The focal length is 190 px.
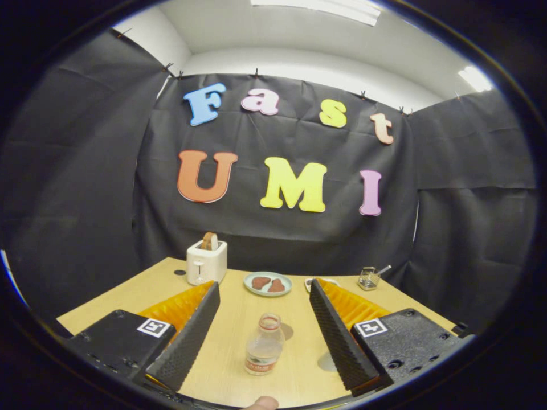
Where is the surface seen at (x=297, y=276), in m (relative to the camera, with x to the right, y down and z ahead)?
(0.119, 0.391, 0.829)

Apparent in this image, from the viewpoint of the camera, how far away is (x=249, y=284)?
678mm

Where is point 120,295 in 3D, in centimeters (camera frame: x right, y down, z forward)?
(-49.5, 33.4, 37.6)

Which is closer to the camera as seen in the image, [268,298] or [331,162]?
[268,298]

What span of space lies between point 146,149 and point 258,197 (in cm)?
71.3

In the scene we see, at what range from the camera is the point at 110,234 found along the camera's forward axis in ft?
2.110

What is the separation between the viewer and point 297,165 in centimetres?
97.5

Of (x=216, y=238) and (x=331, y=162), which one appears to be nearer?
(x=216, y=238)

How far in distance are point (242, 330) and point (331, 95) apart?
1.478 metres

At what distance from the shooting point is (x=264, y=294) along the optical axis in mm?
598

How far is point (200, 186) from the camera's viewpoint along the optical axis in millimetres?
898

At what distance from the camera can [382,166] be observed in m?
1.016

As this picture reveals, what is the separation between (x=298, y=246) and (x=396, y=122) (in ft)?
4.237

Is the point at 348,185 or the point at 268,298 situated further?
the point at 348,185

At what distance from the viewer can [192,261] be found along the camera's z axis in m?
0.591

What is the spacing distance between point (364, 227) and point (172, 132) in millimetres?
1275

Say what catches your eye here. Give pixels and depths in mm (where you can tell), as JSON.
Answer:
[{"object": "small clear plastic bottle", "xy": [264, 344]}, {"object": "light wooden worktop", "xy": [237, 319], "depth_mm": 430}]

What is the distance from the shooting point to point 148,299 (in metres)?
0.419
